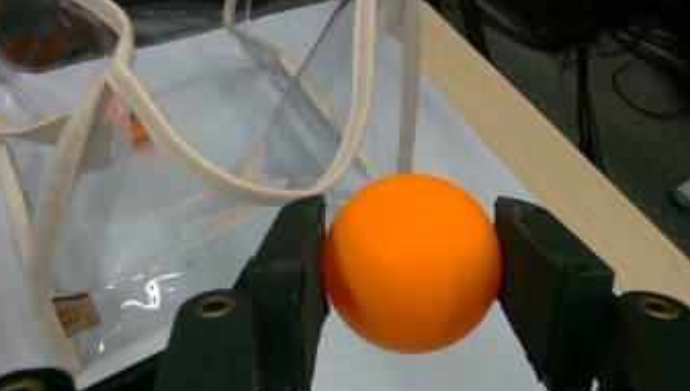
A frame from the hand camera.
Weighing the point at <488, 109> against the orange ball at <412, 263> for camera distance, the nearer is the orange ball at <412, 263>.
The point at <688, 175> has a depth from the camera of 1.221 metres.
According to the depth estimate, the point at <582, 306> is 0.068 metres from the camera.
